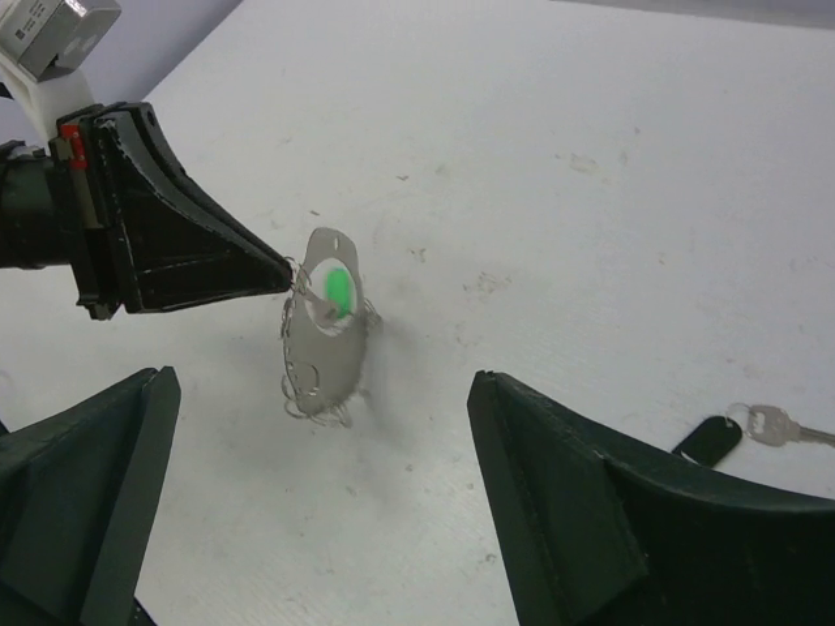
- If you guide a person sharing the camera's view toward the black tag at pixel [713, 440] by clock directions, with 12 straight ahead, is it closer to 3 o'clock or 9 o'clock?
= 3 o'clock
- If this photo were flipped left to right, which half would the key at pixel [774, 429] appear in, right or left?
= left
